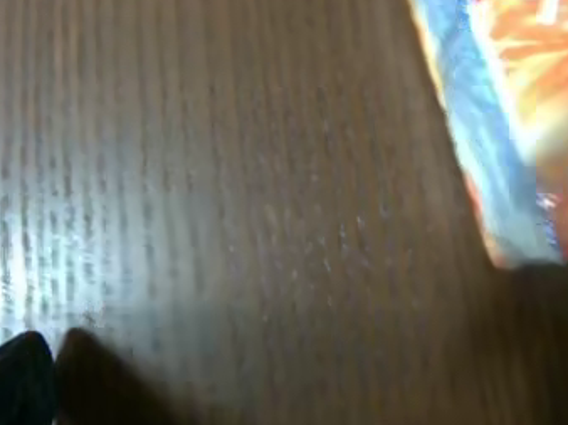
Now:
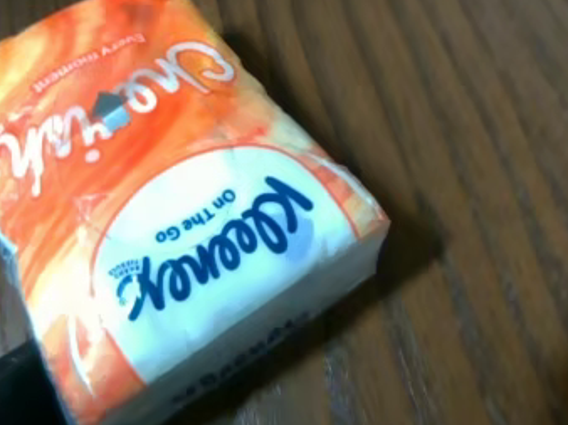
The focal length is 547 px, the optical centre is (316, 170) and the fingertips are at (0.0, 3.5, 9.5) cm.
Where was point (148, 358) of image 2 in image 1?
out of view
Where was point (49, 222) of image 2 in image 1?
[557, 56]
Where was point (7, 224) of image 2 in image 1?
[500, 40]
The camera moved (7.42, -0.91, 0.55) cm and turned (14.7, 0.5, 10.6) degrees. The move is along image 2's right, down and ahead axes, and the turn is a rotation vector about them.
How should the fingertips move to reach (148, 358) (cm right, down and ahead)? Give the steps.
Match in image 1: out of view, so can't triangulate
Depth by eye: about 7.5 cm
Right of the camera = (x - centre x) * depth / focal length = (148 - 316) * 7.5 / 547 = -2.3 cm
Down from the camera = (y - centre y) * depth / focal length = (358 - 170) * 7.5 / 547 = 2.6 cm
From the fingertips = (right, down, depth) - fingertips = (-2.3, 2.6, 7.5) - (0.0, 3.5, 9.5) = (-2.3, -0.9, -2.0) cm
Between the fingers? maybe
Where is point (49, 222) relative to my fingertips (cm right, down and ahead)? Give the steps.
Match in image 1: (557, 56)
Lens distortion: small
Corrected for the turn = (557, 56) rotated by (-14.7, -0.5, -10.6) degrees = (533, 157)
Parallax in x = 533 - 49 = 484 px
Pixels from centre = 533 - 316 = 217 px
Depth = (focal length * move right - pixels from centre * move ahead) / parallax = (547 * 7.42 - 217 * 0.55) / 484 = (4058.74 - 119.35) / 484 = 3939.39 / 484 = 8.1 cm
Right of the camera = (x - centre x) * depth / focal length = (49 - 316) * 8.1 / 547 = -4.0 cm
Down from the camera = (y - centre y) * depth / focal length = (222 - 170) * 8.1 / 547 = 0.8 cm
From the fingertips = (right, down, depth) - fingertips = (-4.0, 0.8, 8.1) - (0.0, 3.5, 9.5) = (-4.0, -2.7, -1.4) cm
Between the fingers? no
